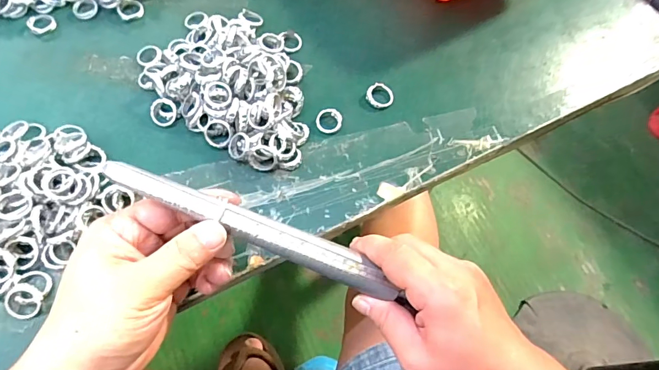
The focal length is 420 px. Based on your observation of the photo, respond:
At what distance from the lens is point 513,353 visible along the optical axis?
23.2 centimetres

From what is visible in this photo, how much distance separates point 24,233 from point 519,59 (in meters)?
0.42

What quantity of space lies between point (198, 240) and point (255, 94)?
0.467 feet

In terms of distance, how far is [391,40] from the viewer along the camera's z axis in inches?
15.30

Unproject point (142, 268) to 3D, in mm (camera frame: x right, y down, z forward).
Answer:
(-96, 43, 216)

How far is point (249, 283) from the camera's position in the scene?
98.5 cm

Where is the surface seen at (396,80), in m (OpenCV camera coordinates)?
(0.059, -0.092, 0.368)

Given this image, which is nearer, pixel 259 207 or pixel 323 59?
pixel 259 207

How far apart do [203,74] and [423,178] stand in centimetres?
19.4

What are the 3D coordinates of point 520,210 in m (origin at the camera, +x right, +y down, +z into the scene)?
(0.506, 0.068, 1.111)

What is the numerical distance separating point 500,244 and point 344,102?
877mm

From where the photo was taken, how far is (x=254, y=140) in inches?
12.44

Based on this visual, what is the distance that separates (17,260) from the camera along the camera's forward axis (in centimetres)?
27.3

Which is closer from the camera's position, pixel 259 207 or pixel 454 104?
pixel 259 207

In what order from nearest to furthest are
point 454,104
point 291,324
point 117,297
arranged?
1. point 117,297
2. point 454,104
3. point 291,324

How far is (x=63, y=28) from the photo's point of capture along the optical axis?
14.84 inches

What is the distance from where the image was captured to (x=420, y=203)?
2.276 ft

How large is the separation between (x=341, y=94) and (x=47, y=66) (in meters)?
0.25

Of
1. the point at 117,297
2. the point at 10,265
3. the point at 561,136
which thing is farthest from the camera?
the point at 561,136

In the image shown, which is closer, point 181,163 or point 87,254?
point 87,254

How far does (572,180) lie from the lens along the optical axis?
3.773 ft

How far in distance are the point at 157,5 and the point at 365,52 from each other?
20.1 centimetres

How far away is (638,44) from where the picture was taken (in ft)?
1.30
